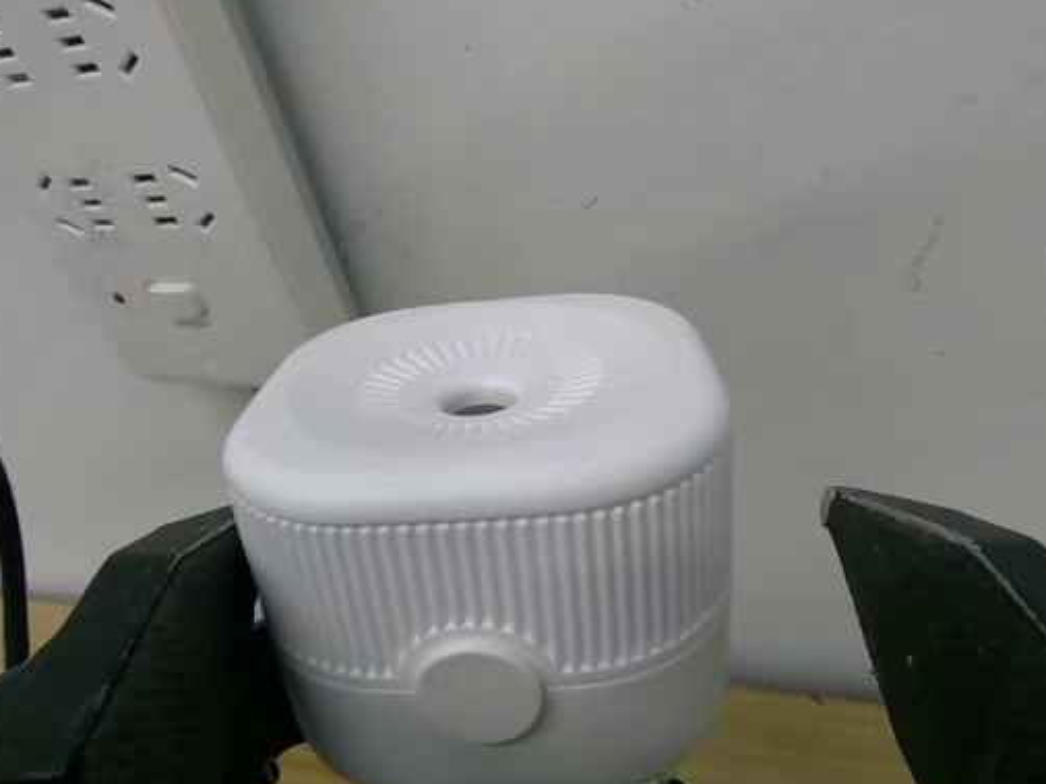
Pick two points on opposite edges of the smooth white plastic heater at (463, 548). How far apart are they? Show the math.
Actual size ≈ 4.7 cm
Opposite edges: (248, 553), (728, 543)
Apparent size = √((728 − 248)² + (553 − 543)²) = 480 px
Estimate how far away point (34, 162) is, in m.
0.234
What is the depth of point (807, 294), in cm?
21.5
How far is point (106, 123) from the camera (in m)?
0.215
